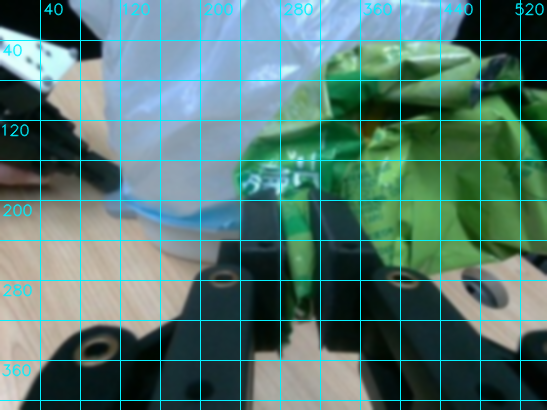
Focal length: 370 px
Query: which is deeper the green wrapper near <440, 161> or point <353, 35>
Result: point <353, 35>
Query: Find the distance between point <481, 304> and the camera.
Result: about 37.9 centimetres
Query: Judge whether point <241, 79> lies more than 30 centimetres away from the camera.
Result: nope
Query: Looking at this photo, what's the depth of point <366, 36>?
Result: about 18.0 centimetres
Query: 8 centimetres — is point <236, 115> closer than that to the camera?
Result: nope
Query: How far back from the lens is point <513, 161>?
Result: about 10.5 centimetres
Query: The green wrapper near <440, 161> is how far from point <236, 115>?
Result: about 10.6 centimetres
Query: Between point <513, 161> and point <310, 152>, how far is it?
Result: about 5.7 centimetres
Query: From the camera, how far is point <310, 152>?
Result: about 12.1 centimetres
